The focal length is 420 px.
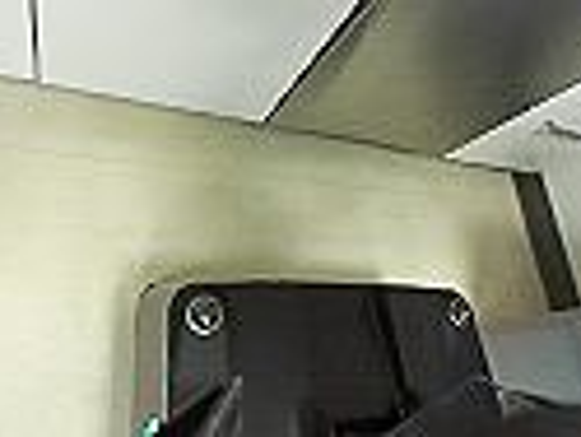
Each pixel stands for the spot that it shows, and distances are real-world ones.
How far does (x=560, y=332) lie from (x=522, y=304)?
426mm

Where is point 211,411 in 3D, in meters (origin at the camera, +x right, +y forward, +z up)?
(-0.026, 0.142, -0.065)

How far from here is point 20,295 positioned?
79.2 cm

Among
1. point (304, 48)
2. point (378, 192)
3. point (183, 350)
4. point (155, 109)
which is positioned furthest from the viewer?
point (378, 192)

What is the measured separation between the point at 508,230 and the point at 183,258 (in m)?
1.184

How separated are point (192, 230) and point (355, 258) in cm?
45.2

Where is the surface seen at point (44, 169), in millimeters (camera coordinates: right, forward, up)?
(-501, 867, 100)

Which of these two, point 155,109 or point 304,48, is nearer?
point 304,48

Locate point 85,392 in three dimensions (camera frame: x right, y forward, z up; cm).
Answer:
(-37.8, 78.7, -32.3)

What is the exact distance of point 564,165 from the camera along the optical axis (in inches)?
57.61

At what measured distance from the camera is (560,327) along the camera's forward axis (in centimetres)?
103.4

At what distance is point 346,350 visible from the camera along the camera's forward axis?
757mm

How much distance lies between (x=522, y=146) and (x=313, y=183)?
698 mm

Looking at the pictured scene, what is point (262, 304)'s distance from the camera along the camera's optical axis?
27.11 inches

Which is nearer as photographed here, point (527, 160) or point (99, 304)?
point (99, 304)

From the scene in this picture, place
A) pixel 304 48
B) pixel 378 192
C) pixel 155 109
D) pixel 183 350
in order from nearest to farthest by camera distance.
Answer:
1. pixel 183 350
2. pixel 304 48
3. pixel 155 109
4. pixel 378 192

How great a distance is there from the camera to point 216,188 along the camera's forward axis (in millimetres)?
1029

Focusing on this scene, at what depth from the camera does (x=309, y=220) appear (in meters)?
1.127

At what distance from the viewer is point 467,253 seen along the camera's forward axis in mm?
1380

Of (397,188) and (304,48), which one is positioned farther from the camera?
(397,188)

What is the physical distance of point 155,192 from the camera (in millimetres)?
957

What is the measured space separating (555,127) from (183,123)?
40.35 inches

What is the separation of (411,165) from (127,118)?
2.867 feet
